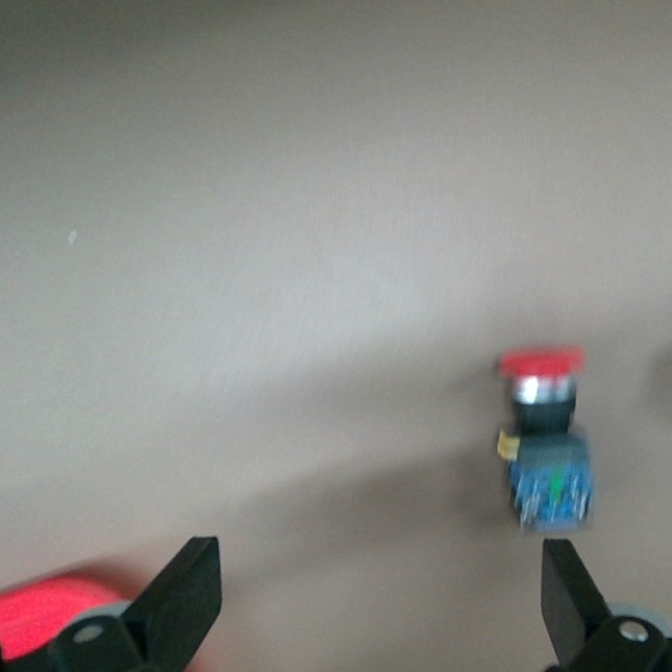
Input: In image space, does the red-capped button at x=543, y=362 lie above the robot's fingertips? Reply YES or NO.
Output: YES
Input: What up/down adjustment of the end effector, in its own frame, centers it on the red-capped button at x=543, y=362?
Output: up: 4.6 cm
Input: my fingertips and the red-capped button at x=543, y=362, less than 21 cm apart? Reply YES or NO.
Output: YES
